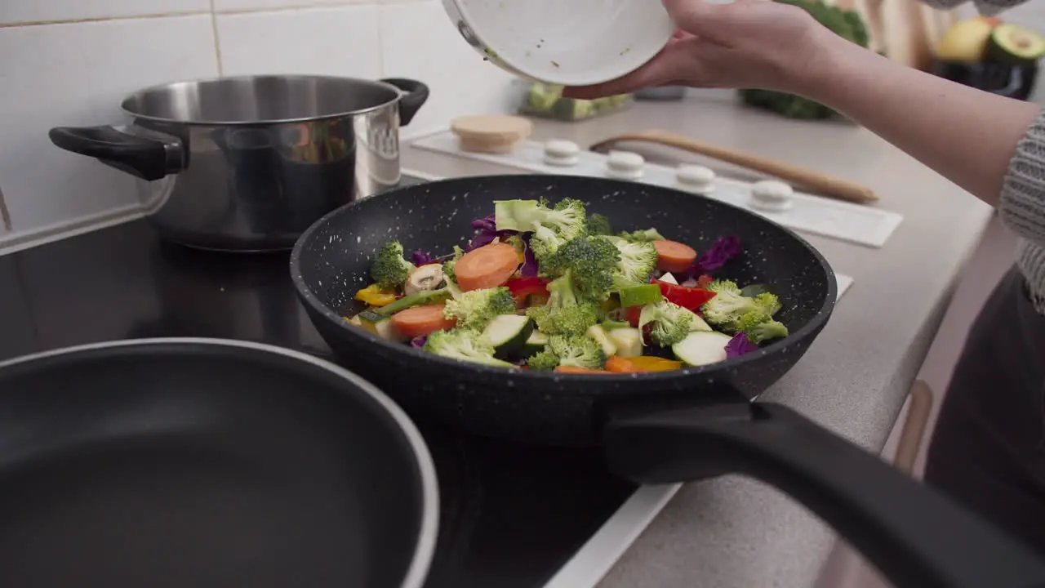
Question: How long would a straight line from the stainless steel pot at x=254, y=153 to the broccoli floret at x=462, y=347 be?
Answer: around 9.3 inches

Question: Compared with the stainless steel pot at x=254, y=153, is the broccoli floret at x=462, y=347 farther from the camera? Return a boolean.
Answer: false

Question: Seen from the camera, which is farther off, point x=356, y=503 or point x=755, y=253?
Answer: point x=755, y=253

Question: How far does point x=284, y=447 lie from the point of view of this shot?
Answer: around 18.0 inches

